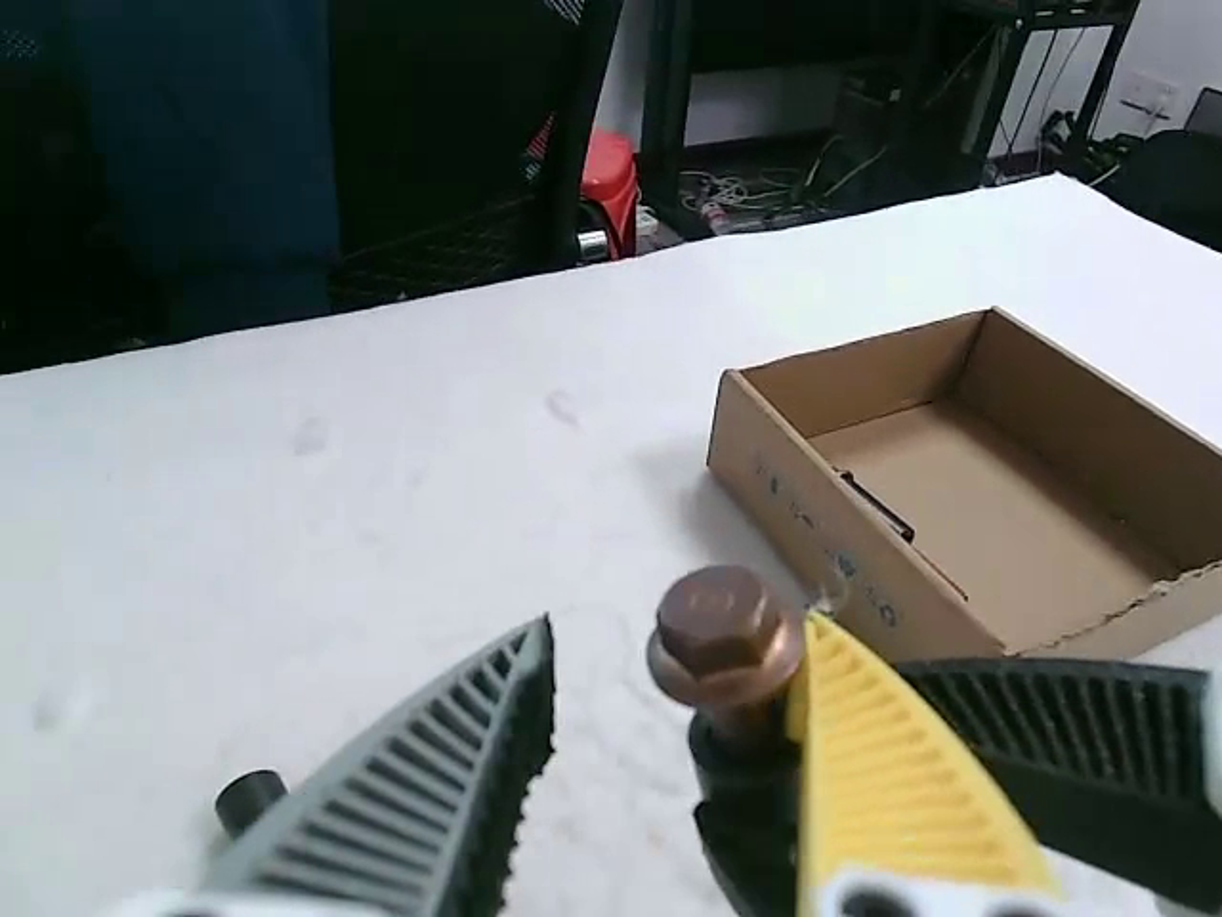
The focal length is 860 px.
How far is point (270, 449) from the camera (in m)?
0.379
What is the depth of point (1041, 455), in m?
0.390
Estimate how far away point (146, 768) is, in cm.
26.1
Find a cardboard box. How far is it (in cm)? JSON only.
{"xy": [1058, 505], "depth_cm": 36.8}
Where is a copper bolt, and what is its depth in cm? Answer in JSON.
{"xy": [728, 648], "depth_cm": 10.5}
